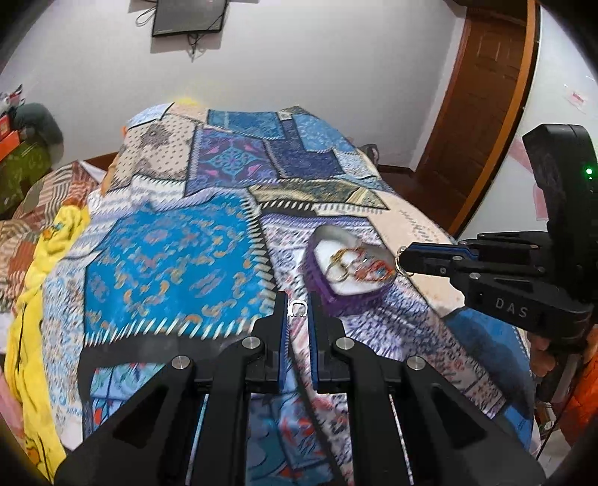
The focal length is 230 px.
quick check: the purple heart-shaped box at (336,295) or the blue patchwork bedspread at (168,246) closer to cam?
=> the purple heart-shaped box
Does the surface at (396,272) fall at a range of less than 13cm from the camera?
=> no
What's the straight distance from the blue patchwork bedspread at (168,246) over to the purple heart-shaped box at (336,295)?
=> 18.2cm
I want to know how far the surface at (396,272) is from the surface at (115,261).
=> 30.0cm
